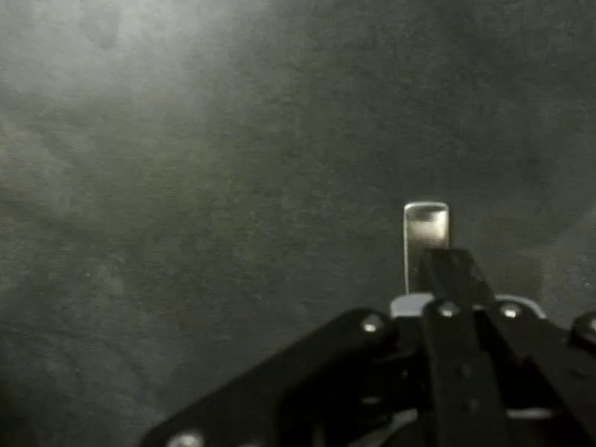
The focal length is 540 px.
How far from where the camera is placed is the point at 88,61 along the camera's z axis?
21.7 centimetres

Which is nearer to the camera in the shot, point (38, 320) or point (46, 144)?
point (46, 144)

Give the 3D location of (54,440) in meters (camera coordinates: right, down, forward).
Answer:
(-0.123, 0.111, 0.287)

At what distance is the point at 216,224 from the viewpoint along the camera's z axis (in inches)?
8.99

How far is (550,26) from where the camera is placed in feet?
0.580

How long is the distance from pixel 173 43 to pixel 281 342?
0.428ft

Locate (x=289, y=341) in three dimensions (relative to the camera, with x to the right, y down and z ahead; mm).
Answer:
(-4, 52, 239)

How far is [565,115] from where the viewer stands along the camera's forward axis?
0.605ft

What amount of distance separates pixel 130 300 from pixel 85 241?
32 mm

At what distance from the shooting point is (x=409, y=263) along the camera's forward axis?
0.213 metres

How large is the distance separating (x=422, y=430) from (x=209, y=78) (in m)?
0.160

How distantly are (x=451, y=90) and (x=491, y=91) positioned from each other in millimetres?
14

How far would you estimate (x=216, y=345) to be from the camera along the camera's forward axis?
248mm

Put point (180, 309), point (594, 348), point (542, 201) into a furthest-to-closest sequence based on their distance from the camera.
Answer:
point (180, 309)
point (542, 201)
point (594, 348)

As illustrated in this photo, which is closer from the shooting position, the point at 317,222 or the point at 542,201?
the point at 542,201

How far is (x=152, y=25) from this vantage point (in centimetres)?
20.7

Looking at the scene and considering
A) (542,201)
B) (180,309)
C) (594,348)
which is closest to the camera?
(594,348)

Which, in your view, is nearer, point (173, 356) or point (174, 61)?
point (174, 61)

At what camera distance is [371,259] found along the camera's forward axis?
218mm

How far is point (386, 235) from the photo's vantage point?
0.214m

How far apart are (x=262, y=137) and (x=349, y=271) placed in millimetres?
65

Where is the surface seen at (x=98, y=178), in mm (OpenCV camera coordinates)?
(-82, -19, 233)

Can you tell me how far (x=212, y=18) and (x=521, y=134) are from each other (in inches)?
4.75
